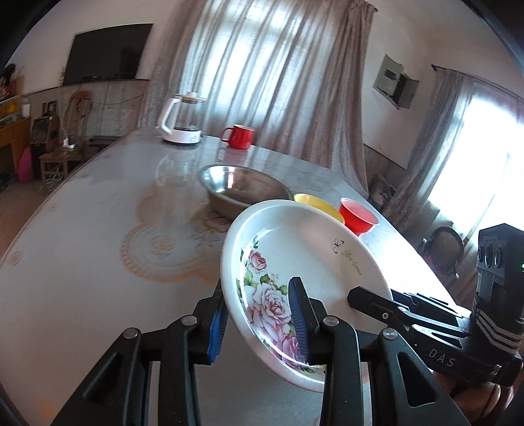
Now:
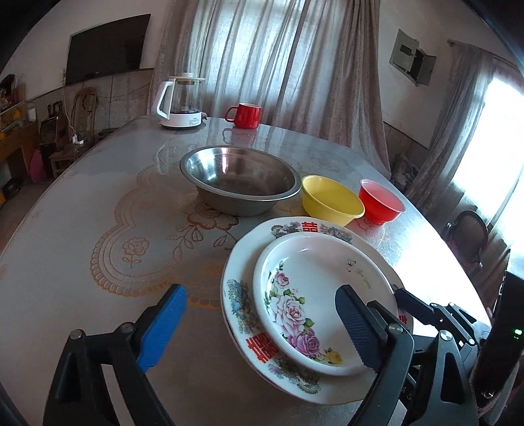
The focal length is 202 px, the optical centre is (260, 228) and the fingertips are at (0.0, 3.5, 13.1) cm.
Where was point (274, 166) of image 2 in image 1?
[273, 186]
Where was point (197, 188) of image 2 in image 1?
[211, 198]
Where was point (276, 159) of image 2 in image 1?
[274, 179]
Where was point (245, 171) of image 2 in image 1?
[247, 188]
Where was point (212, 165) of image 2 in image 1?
[221, 180]
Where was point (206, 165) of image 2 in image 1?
[217, 180]
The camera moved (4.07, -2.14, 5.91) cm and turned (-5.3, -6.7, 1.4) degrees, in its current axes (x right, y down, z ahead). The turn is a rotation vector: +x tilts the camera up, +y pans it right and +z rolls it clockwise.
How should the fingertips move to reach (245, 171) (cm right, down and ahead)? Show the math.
Same point in image 1: (247, 188)
Lens distortion: small
Corrected for the turn = (247, 188) rotated by (5.3, 6.7, -1.4) degrees = (269, 168)
Parallax in x = 269 - 245 = 24 px
Pixels from centre = 269 - 260 = 9 px
Depth = (focal length · move right - pixels from centre · move ahead) / parallax = (202 · 4.07 - 9 · 5.91) / 24 = (822.14 - 53.19) / 24 = 768.95 / 24 = 32.0 cm
Right of the camera ≈ -2.4 cm
Down from the camera ≈ -9.4 cm
From the fingertips = (right, down, depth) - fingertips = (-2.4, -9.4, 32.0) - (0.0, 3.5, 13.1) = (-2.4, -12.9, 18.9) cm
Is that point where the fingertips would close? no
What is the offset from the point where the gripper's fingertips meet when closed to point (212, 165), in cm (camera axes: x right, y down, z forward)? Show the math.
Same point in image 1: (221, 180)
Lens distortion: small
Corrected for the turn = (221, 180) rotated by (5.3, 6.7, -1.4) degrees = (243, 161)
Parallax in x = 243 - 212 = 31 px
Pixels from centre = 243 - 260 = -17 px
Depth = (focal length · move right - pixels from centre · move ahead) / parallax = (202 · 4.07 - (-17) · 5.91) / 31 = (822.14 - (-100.47)) / 31 = 922.61 / 31 = 29.8 cm
Right of the camera ≈ -7.5 cm
Down from the camera ≈ -9.8 cm
From the fingertips = (right, down, depth) - fingertips = (-7.5, -9.8, 29.8) - (0.0, 3.5, 13.1) = (-7.5, -13.3, 16.7) cm
Is that point where the fingertips would close? no
